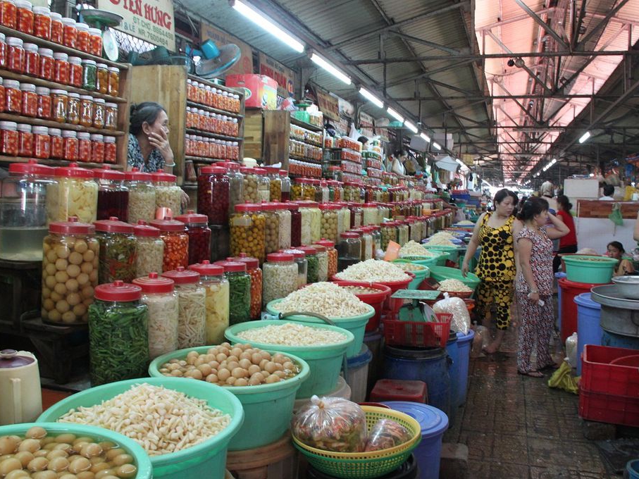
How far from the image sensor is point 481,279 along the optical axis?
5.47 meters

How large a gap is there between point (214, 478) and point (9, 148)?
2677 mm

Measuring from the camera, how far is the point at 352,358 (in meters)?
2.65

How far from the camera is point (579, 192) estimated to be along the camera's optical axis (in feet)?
36.7

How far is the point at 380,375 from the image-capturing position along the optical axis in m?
3.38

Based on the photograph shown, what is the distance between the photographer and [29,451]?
3.52 ft

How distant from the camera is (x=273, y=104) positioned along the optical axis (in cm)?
668

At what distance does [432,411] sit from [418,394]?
0.19 metres

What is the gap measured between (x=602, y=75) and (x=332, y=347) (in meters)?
13.0

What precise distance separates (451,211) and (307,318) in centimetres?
1074

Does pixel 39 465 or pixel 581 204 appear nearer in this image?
pixel 39 465

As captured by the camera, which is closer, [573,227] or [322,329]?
[322,329]

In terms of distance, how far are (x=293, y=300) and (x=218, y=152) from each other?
10.7 feet

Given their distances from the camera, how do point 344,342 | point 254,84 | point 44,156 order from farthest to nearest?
1. point 254,84
2. point 44,156
3. point 344,342

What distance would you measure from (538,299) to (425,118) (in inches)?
517

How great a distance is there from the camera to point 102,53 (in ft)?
13.1

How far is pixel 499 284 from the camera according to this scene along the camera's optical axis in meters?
5.39

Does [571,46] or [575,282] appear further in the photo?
[571,46]

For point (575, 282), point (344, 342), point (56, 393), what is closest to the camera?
point (56, 393)

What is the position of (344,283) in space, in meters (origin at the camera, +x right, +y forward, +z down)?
(0.15, 3.39, 0.27)

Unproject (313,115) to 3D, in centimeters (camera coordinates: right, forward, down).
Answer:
(-8, 729, -165)

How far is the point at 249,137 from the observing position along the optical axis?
255 inches

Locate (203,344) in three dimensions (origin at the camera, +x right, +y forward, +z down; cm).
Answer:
(-46, 213, 41)
